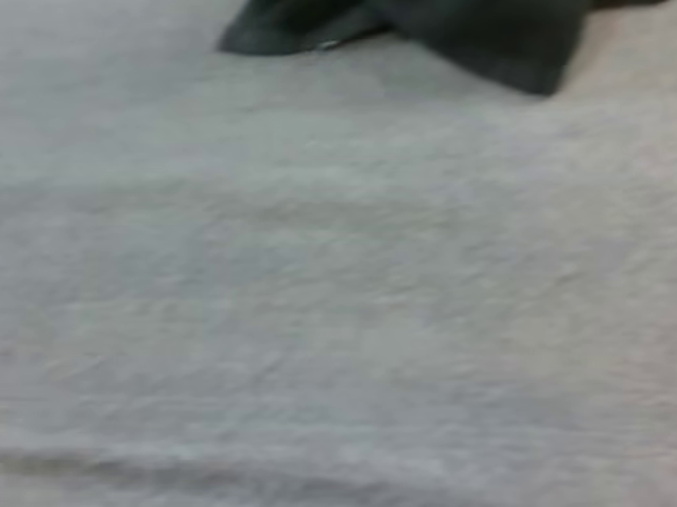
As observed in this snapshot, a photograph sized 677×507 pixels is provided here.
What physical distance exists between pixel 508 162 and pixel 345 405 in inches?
5.87

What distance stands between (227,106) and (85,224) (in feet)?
0.34

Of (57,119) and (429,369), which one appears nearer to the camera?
(429,369)

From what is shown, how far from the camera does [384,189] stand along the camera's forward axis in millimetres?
472

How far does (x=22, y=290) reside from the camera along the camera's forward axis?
1.543 feet

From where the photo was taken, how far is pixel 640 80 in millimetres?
491

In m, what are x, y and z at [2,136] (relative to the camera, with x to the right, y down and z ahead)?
(-0.190, -0.067, 0.556)

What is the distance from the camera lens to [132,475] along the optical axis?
390mm

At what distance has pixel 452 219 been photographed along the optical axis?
0.45 metres

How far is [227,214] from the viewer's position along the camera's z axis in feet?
1.58

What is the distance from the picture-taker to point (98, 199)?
50.6cm

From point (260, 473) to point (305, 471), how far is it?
1.8 cm

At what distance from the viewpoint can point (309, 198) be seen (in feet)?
1.57

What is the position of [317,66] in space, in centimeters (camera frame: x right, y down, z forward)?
(-1.2, -10.4, 54.7)

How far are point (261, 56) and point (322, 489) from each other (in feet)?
0.92

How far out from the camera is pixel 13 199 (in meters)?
0.52

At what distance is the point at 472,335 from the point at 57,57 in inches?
13.14

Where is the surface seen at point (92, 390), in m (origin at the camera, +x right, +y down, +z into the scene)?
(-0.105, 0.059, 0.422)

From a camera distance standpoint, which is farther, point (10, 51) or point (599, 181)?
point (10, 51)

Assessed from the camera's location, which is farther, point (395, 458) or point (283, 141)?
point (283, 141)

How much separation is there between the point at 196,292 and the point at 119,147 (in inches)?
4.83
